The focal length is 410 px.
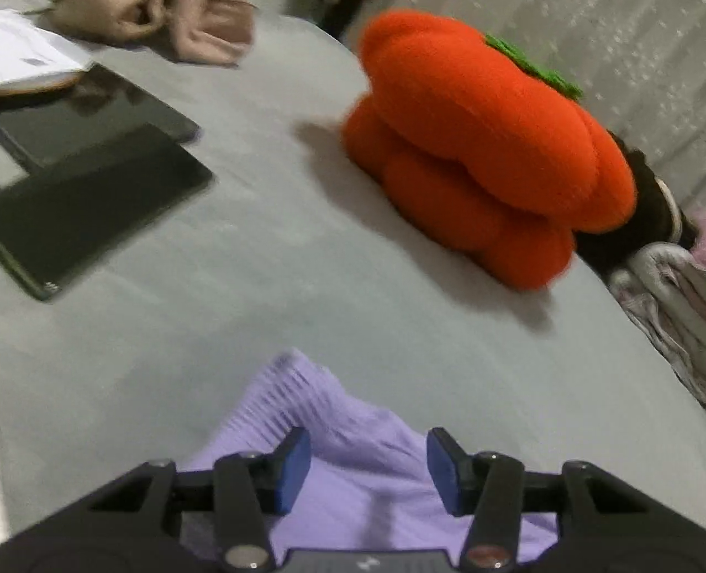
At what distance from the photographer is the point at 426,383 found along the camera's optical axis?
0.850 ft

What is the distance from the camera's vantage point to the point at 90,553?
0.157 feet

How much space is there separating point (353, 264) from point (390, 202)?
166 mm

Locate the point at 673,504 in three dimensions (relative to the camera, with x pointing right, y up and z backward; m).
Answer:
(0.407, -0.261, -0.343)

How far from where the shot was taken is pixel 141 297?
7.36 inches

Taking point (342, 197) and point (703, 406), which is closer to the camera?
point (342, 197)

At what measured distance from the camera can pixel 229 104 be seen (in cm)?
43.4

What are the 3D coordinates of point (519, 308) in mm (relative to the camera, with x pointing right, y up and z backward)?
(193, -22, -452)

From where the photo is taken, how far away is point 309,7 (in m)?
2.242

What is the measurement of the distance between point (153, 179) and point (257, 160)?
13.0cm

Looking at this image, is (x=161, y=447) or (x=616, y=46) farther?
(x=616, y=46)

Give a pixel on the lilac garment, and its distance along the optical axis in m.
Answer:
(348, 436), 0.160 m

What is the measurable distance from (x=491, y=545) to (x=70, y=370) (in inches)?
6.47

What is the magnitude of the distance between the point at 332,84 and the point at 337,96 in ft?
0.299

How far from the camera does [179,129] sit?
1.039 feet

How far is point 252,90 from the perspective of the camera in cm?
51.4

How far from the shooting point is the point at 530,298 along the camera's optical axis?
49.8 centimetres

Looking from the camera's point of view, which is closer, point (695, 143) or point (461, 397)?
point (461, 397)
